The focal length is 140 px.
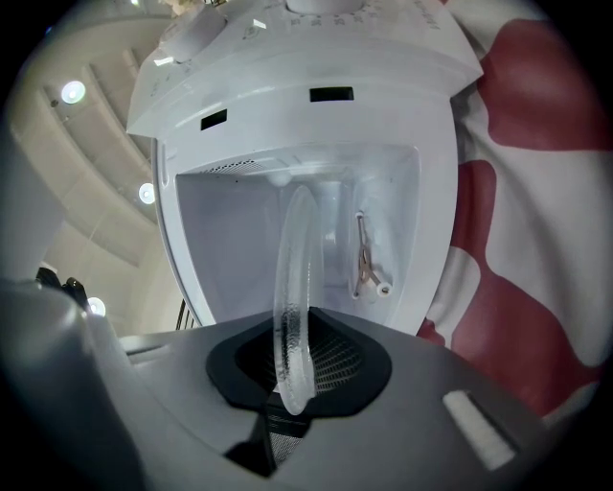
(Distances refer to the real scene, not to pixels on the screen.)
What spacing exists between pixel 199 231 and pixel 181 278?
55mm

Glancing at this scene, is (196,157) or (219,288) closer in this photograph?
(196,157)

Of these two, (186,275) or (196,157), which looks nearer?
(196,157)

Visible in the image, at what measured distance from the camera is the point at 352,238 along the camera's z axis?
315 millimetres

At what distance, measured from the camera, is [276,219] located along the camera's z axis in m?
0.325

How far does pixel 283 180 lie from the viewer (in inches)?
7.30

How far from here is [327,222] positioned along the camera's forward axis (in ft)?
1.154

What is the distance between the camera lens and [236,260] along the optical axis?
0.176 m

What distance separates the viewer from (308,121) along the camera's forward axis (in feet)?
0.215

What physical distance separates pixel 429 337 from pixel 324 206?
1.010 feet

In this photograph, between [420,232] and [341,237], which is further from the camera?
[341,237]

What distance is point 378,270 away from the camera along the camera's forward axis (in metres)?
0.173

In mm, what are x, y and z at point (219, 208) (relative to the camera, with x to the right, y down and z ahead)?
(-96, -36, 141)

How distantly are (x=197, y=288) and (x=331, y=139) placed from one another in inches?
6.45

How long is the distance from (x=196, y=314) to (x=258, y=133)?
0.186 m

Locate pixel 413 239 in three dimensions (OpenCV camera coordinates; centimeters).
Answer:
(6.7, -0.2, 7.9)

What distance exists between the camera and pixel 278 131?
0.228ft
